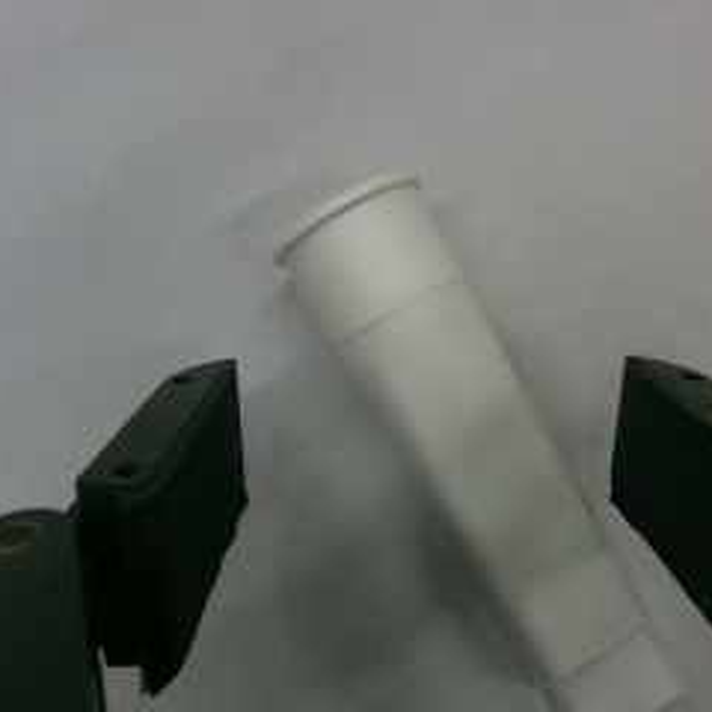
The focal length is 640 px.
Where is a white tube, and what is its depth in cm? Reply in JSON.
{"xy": [369, 259], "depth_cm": 9.8}
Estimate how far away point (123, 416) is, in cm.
11.7
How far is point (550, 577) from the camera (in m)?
0.10
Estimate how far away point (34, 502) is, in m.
0.12
